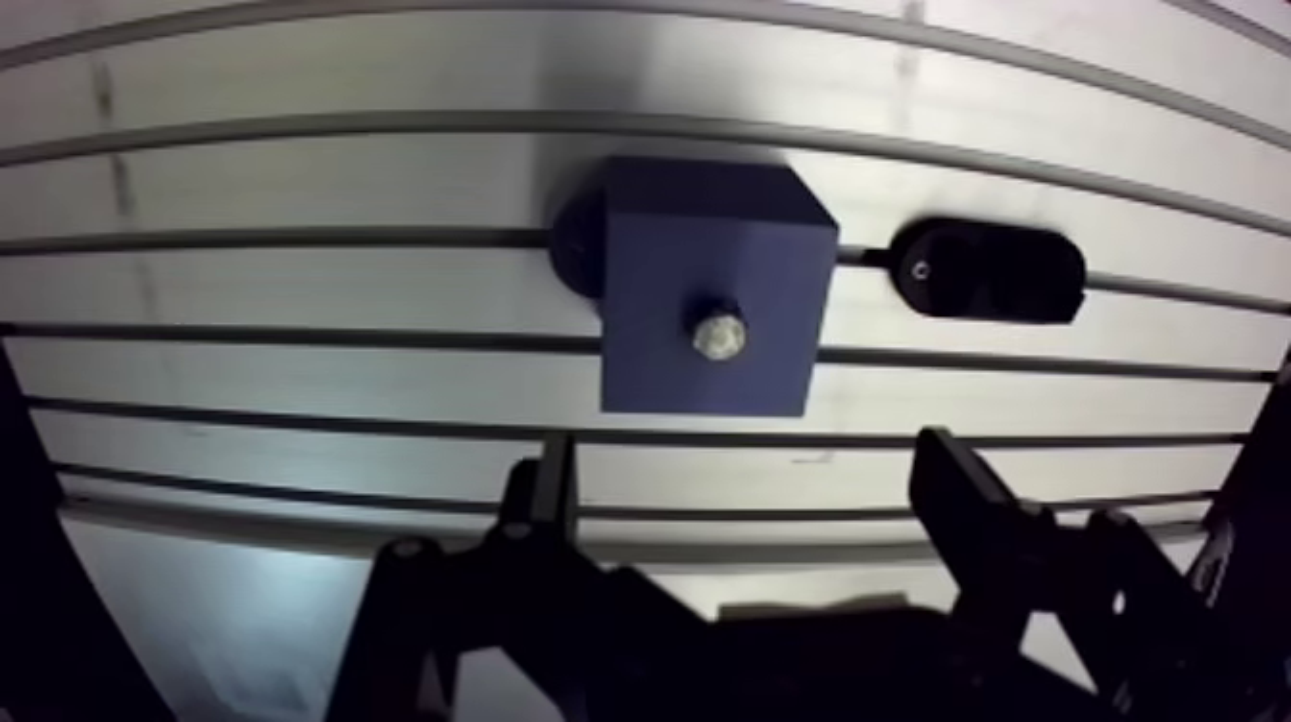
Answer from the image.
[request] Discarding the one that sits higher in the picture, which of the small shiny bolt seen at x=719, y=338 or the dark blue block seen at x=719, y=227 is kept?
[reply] The small shiny bolt
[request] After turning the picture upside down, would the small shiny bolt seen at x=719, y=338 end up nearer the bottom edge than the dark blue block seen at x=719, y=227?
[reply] No
